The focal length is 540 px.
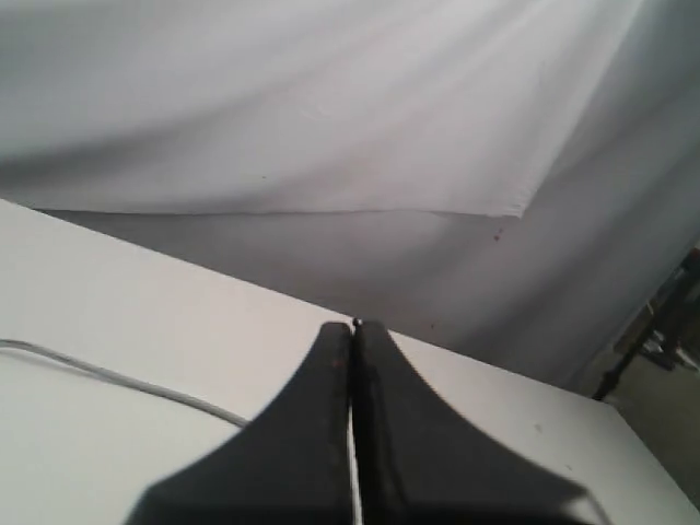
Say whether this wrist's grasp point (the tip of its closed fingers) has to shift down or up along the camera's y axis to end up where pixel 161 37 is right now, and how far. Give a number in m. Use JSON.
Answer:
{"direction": "up", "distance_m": 0.312}

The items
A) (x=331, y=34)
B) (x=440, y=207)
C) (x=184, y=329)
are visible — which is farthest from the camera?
(x=440, y=207)

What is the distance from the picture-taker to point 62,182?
84.3cm

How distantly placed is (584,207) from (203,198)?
2.438 feet

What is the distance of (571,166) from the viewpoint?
40.65 inches

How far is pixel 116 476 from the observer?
0.409 meters

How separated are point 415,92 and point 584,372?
92.3cm

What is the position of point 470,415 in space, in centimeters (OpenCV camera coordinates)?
(16.6, 23.8, 73.1)

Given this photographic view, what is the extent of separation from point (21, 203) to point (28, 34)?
27.0 cm

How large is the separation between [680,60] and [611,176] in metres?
0.230

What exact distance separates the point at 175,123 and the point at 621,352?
1239mm

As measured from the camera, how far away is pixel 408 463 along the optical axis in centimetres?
6.3

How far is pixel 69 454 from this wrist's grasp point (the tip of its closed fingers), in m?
0.377

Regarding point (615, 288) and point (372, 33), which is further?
point (615, 288)

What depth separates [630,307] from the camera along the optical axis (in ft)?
4.234

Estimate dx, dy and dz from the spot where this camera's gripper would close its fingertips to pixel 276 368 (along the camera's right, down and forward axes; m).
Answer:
(-0.083, 0.115, 0.492)

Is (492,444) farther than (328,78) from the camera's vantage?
No

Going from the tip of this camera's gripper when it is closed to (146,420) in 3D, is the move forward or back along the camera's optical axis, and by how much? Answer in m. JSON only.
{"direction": "forward", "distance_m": 0.345}

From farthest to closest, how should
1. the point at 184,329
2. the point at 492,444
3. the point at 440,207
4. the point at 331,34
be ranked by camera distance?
the point at 440,207 → the point at 331,34 → the point at 184,329 → the point at 492,444

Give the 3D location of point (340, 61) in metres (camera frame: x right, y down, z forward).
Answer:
(-0.011, -0.273, 0.834)

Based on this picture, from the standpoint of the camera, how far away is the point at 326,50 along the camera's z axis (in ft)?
2.688

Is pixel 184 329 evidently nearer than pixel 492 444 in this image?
No

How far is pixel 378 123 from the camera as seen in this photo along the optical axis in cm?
90.4

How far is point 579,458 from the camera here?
2.543ft

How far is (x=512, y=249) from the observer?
44.03 inches

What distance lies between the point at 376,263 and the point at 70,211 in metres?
0.549

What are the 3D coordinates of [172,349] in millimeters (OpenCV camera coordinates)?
(-181, 114, 557)
